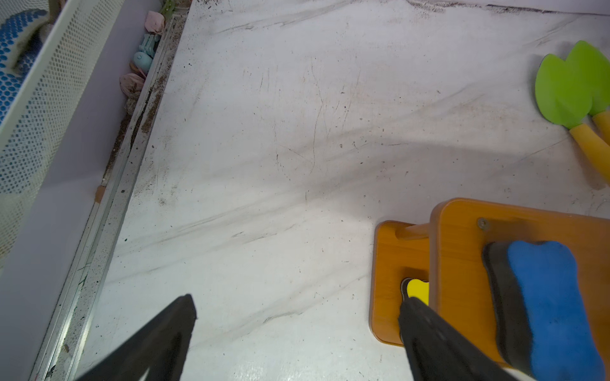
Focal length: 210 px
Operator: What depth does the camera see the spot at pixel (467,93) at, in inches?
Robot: 13.3 in.
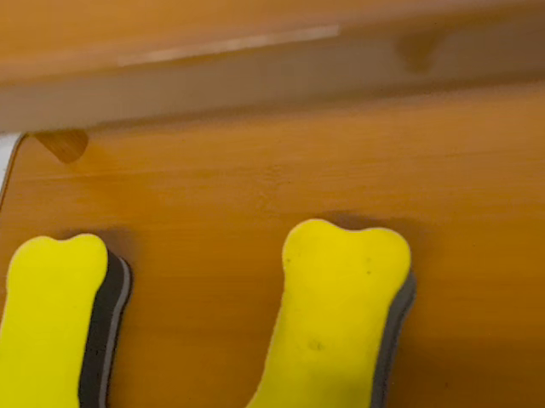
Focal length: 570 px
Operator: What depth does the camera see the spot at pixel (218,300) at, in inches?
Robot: 7.7 in.
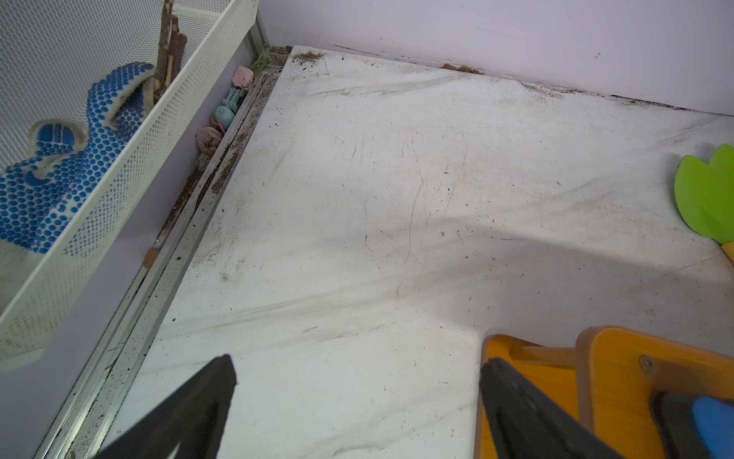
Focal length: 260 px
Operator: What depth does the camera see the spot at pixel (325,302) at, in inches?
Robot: 11.7 in.
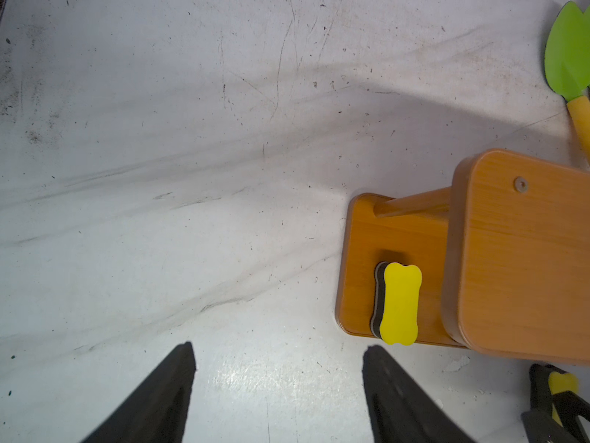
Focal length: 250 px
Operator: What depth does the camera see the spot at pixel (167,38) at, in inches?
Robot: 9.5 in.
